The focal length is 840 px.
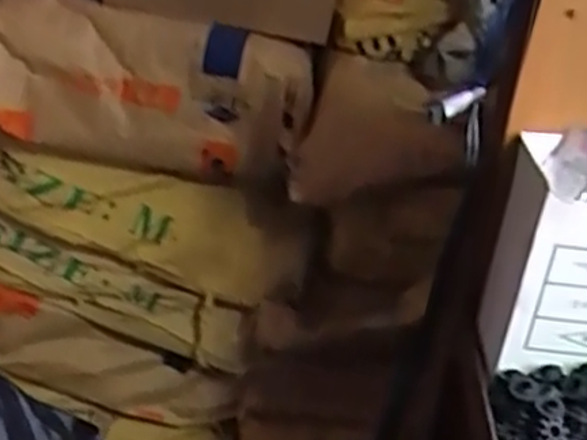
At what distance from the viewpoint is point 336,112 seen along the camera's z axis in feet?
3.78

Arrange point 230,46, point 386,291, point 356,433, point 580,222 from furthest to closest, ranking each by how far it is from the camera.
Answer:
point 356,433 > point 386,291 > point 230,46 > point 580,222

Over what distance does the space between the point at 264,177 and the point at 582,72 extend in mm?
447

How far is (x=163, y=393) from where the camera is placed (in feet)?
4.39

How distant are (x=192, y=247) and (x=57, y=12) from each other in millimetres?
336

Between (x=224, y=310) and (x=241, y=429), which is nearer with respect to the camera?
(x=224, y=310)

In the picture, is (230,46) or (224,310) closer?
(230,46)

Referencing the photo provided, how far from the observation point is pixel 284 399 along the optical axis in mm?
1295

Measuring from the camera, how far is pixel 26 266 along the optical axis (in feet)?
4.01

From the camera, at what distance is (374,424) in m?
1.27

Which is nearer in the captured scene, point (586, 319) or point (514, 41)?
point (586, 319)

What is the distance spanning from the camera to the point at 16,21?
101.1cm

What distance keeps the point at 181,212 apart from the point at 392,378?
0.39 meters

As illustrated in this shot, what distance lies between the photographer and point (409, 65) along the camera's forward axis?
1059 millimetres

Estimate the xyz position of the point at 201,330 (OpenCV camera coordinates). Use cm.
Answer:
(-13.2, 15.9, 120.1)

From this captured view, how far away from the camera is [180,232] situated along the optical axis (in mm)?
1125

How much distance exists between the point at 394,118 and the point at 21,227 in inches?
21.36

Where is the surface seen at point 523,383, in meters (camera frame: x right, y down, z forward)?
(0.148, 0.105, 0.536)

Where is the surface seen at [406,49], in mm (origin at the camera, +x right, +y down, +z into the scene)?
(139, -209, 1055)

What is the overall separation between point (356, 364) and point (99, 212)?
42.4cm

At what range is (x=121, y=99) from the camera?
1.05 m

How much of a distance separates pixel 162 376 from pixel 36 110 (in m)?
0.50

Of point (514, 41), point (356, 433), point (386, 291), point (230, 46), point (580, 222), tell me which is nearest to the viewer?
point (580, 222)
